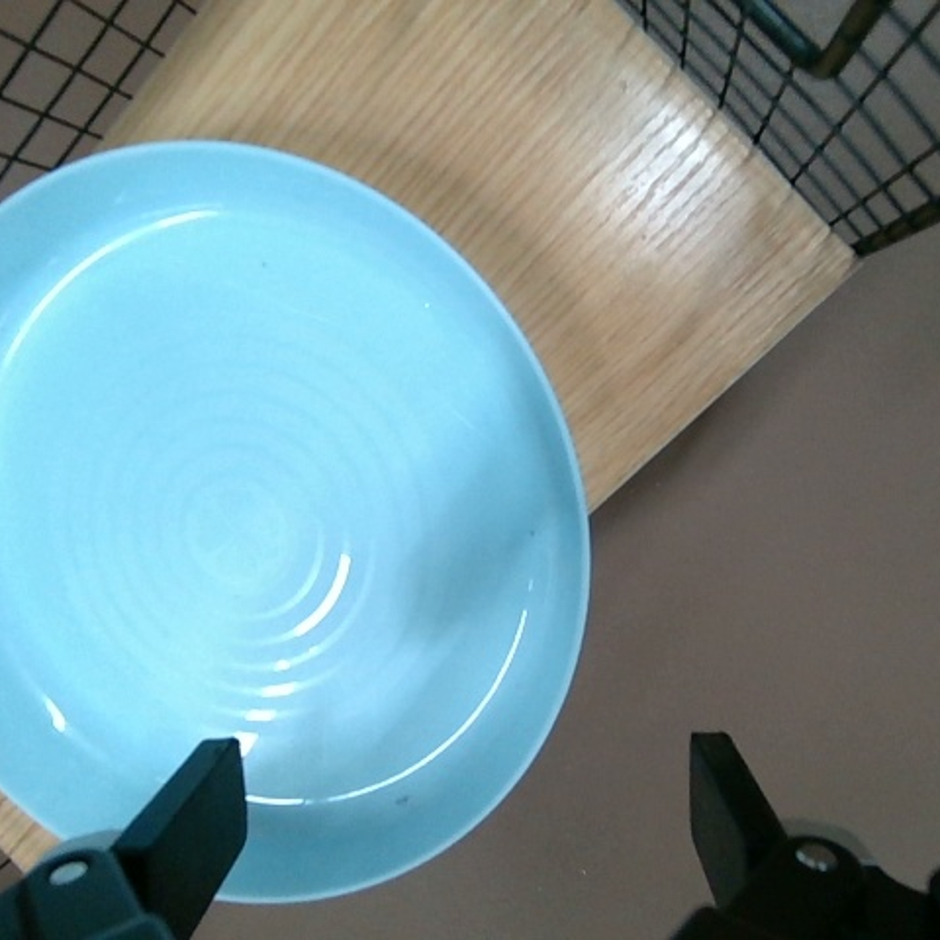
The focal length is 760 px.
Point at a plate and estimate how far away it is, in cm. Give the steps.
Pixel: (232, 455)
Edges: (237, 145), (237, 899)
Apparent span = 899 - 145 = 754 px
Physical span ≈ 17.9 cm
Depth = focal length * physical span / apparent span = 760 * 17.9 / 754 = 18.0 cm
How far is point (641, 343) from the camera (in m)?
0.174
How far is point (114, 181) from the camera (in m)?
0.169
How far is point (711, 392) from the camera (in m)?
0.173
